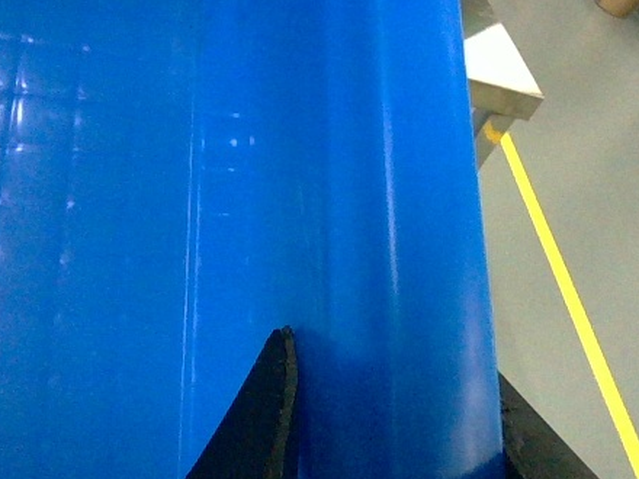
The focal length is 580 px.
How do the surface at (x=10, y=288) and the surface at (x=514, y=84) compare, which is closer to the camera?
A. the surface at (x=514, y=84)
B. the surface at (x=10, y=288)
B. the surface at (x=10, y=288)
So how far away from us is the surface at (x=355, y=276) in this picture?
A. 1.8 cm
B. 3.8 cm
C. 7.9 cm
C. 7.9 cm
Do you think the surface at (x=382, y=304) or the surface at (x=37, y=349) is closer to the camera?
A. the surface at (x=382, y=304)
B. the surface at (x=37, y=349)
A. the surface at (x=382, y=304)
